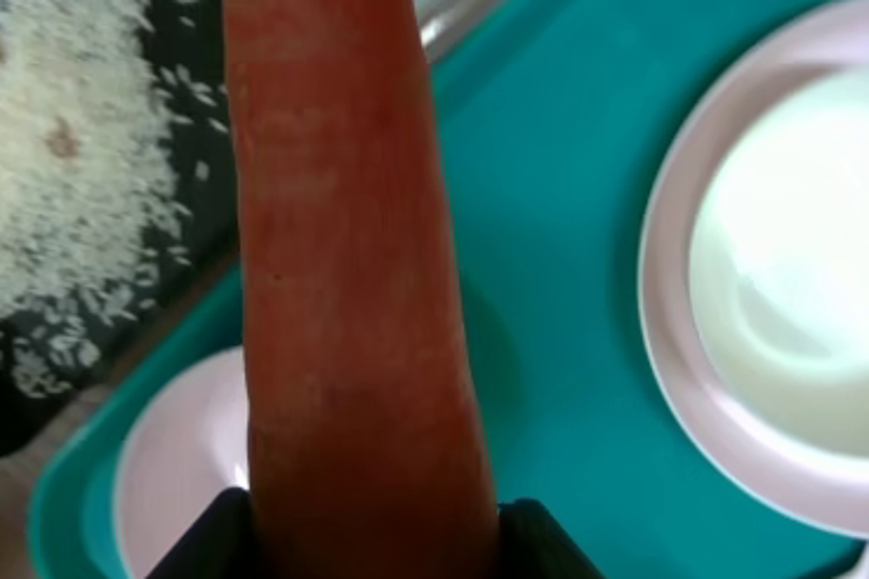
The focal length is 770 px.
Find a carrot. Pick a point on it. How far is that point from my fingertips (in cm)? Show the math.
Where the fingertips would meet: pixel (373, 534), depth ≈ 9.5 cm
Carrot: pixel (366, 436), depth ≈ 8.2 cm
Forward = object depth - fingertip depth = 8.2 - 9.5 = -1.3 cm
Right of the fingertips ≈ -0.1 cm
Down from the fingertips ≈ -1.5 cm
Total distance = sqrt(forward^2 + right^2 + down^2) = sqrt((-1.3)^2 + (-0.1)^2 + (-1.5)^2) = 2.0 cm
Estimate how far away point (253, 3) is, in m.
0.088
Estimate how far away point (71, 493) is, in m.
0.299
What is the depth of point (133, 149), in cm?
28.7
